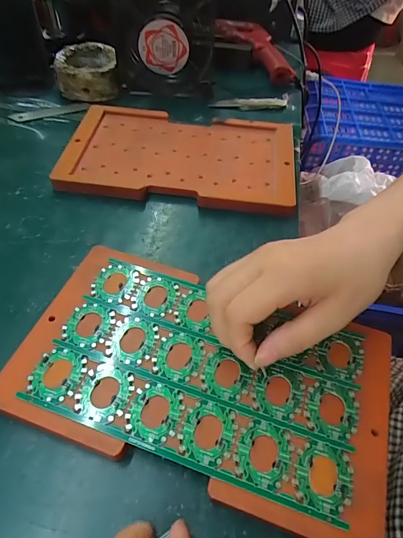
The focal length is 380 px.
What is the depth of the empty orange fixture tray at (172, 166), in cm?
40.7
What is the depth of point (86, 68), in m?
0.474
